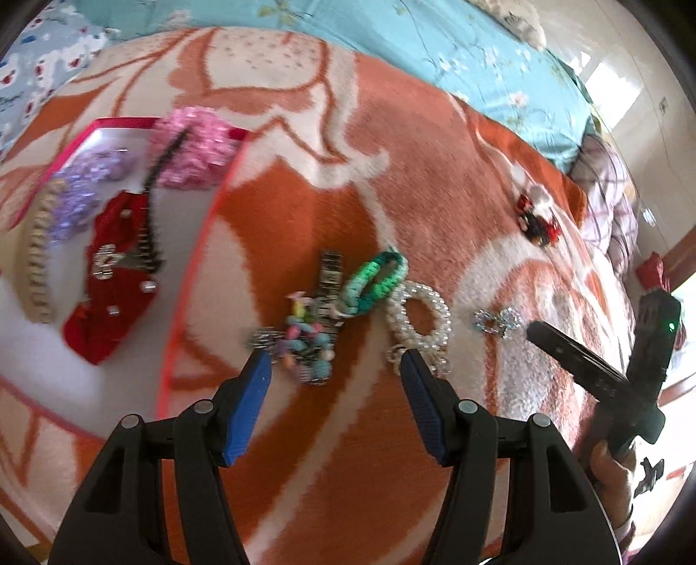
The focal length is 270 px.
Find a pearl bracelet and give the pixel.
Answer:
(418, 322)

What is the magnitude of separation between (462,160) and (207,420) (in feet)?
1.455

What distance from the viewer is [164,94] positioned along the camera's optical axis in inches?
9.43

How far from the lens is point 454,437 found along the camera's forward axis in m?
0.064

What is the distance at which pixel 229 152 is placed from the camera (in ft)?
0.675

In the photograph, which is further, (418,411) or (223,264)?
(223,264)

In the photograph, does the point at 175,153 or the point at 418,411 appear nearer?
the point at 418,411

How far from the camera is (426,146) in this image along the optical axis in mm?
346

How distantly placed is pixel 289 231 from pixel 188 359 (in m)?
0.139

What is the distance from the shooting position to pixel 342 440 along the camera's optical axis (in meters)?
0.165

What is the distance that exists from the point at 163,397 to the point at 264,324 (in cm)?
9.2

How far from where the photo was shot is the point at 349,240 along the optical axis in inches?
10.09

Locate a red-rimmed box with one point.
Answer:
(192, 244)

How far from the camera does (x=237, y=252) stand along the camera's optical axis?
0.204 meters

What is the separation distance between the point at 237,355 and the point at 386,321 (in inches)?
4.65

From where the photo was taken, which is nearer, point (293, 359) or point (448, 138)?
point (293, 359)

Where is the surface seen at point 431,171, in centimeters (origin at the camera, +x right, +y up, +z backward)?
(13.4, 15.6, -32.9)

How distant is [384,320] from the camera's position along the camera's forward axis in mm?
215

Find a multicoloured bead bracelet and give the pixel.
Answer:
(305, 343)

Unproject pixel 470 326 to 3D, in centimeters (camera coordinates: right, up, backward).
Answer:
(12.5, -3.8, -22.2)

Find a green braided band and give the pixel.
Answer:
(374, 278)
